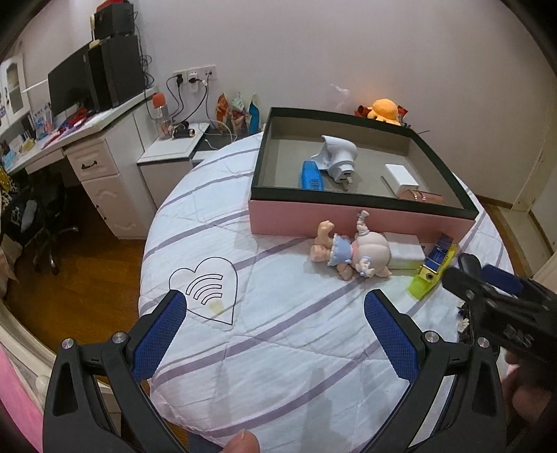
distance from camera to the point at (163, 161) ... 88.4 cm
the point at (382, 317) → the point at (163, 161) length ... 104.8 cm
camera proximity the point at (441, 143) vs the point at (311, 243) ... the point at (311, 243)
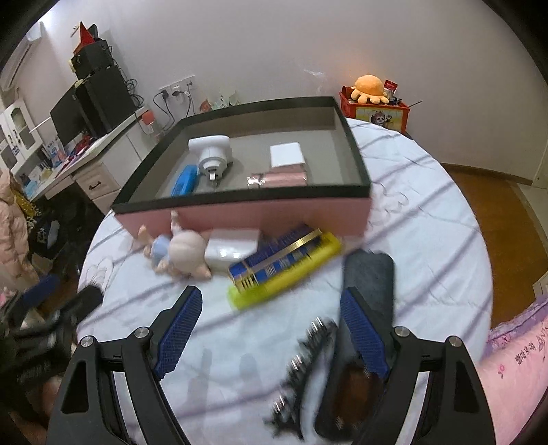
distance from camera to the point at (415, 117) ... 92.5 cm
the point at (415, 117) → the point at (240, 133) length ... 124.1 cm
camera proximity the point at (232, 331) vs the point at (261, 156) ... the point at (232, 331)
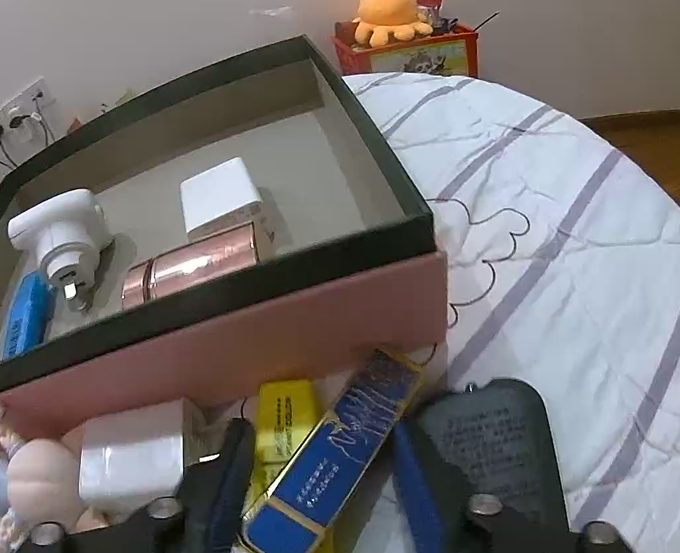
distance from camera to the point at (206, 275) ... 12.7 cm
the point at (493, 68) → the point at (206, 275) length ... 137.4 cm
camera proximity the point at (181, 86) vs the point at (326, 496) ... the point at (326, 496)
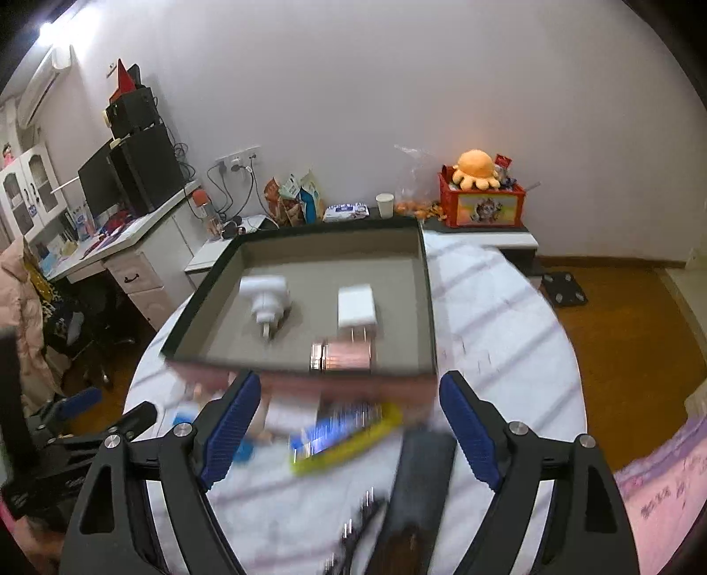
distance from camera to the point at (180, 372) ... 26.5 cm
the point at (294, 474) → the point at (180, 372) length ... 17.6 cm
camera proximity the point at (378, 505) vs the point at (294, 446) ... the point at (378, 505)
